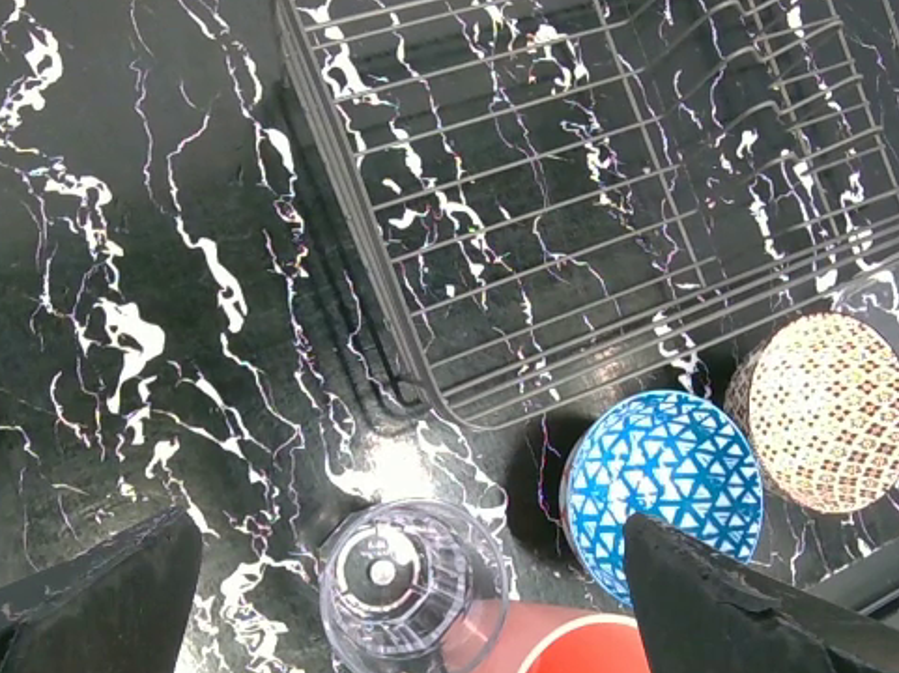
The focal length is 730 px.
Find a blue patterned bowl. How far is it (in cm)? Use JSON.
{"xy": [664, 457], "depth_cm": 39.7}
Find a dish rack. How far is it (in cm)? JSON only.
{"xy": [600, 176], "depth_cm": 45.0}
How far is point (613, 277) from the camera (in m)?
0.448
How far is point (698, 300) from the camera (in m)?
0.462
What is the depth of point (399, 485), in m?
0.406
